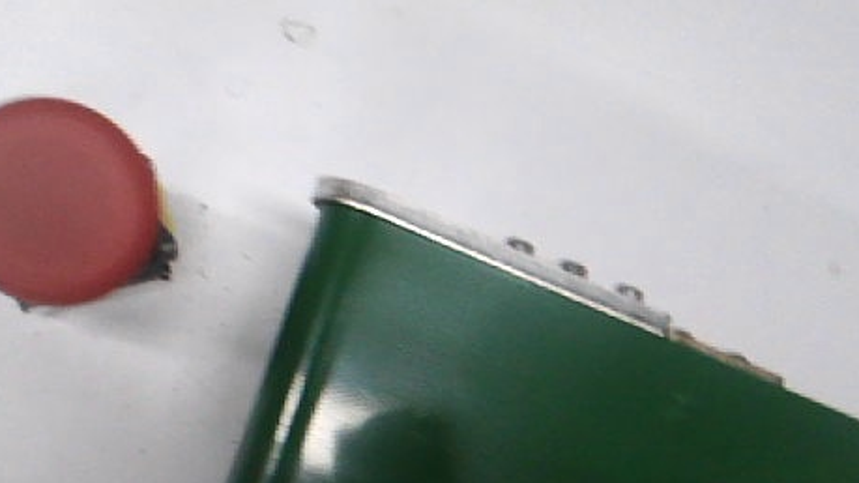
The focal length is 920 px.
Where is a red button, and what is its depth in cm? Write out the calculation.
Location: (49, 190)
Edge pixels: (50, 100), (50, 304)
Apparent span = 304 - 100 = 204 px
Actual span ≈ 3.8 cm
Distance from the camera = focal length · actual span / apparent span = 920 · 3.8 / 204 = 17.1 cm
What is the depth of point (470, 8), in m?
0.270
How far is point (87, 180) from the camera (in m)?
0.174
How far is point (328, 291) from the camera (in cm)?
19.1
